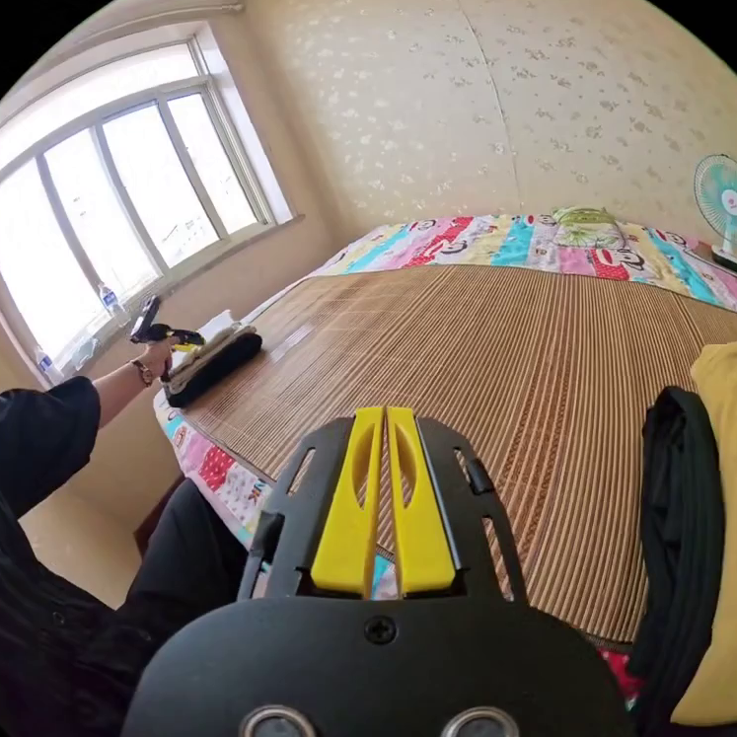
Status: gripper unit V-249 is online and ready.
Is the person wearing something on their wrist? Yes, there is a band or watch on the wrist.
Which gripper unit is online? Unit V-249.
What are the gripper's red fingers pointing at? The fingers are yellow; they point at the mat.
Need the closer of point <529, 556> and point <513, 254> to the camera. point <529, 556>
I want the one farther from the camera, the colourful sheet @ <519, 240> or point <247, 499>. colourful sheet @ <519, 240>
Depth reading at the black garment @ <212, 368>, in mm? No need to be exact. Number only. 899
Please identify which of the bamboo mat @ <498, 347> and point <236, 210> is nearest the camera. bamboo mat @ <498, 347>
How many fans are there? One fan.
